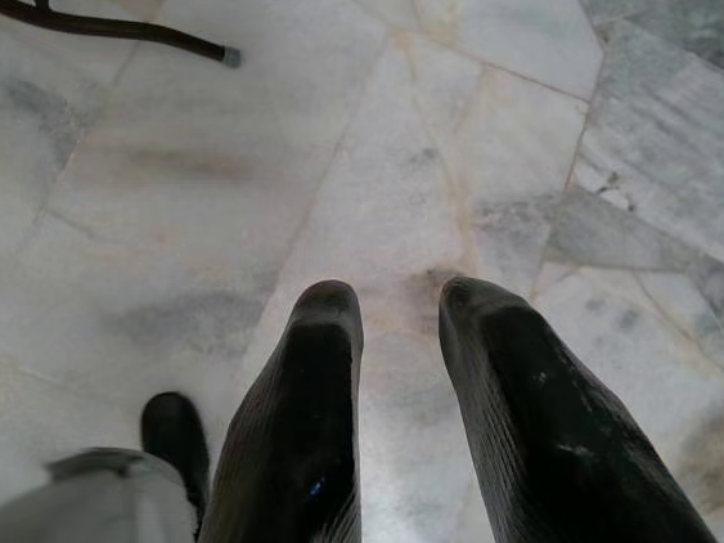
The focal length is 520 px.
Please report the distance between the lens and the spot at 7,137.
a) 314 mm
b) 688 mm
b
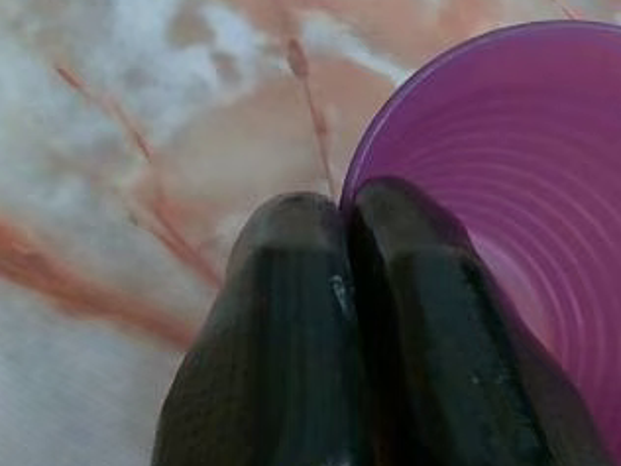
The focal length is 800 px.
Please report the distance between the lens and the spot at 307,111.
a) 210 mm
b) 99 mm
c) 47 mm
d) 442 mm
a
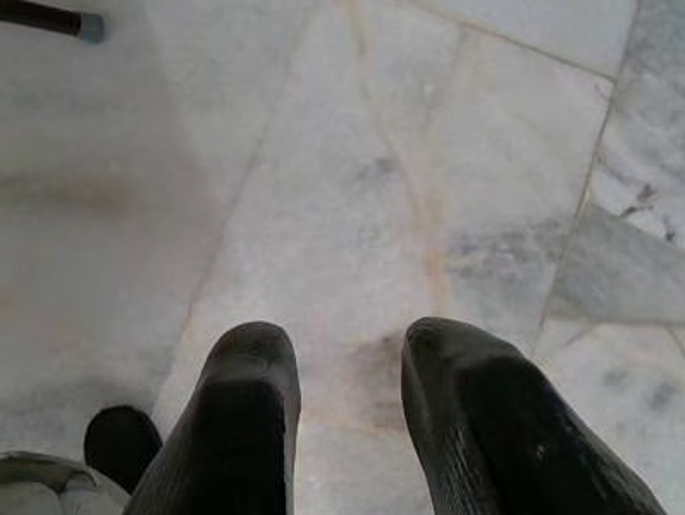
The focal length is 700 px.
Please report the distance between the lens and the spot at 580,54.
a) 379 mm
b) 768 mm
b
